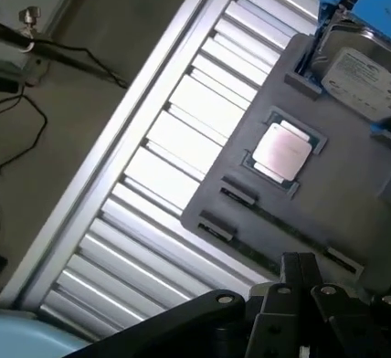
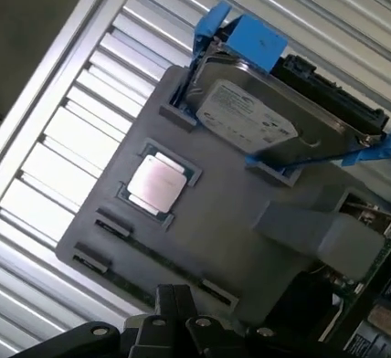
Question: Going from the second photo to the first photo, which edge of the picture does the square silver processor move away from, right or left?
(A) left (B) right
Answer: (A)

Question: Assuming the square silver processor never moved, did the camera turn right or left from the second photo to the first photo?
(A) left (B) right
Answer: (A)

